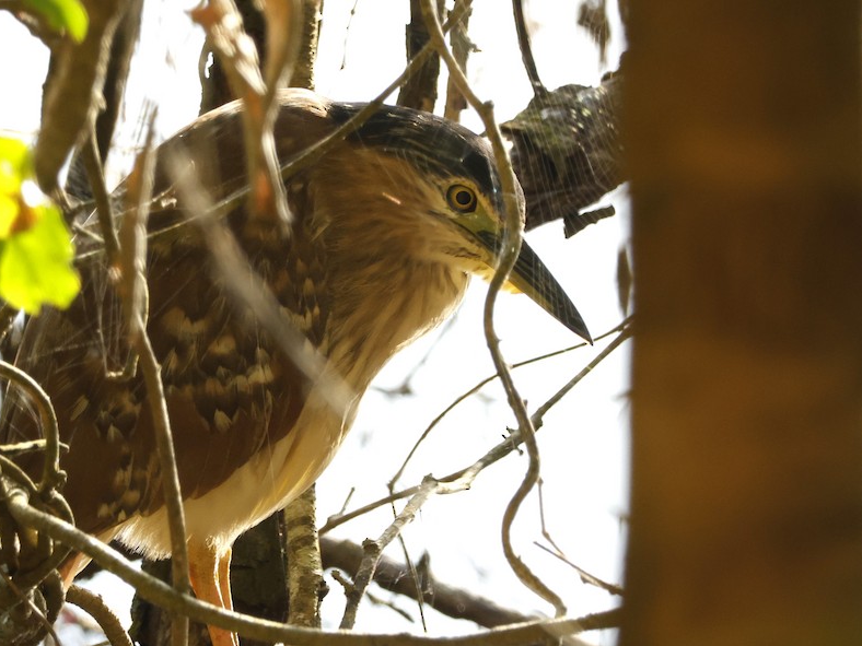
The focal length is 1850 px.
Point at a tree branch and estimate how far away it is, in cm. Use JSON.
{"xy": [461, 603], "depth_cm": 114.3}
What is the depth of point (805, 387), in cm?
52.7
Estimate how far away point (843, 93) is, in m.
0.531
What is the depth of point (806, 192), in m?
0.529
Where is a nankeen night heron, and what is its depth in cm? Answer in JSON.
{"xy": [245, 368], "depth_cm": 103.2}
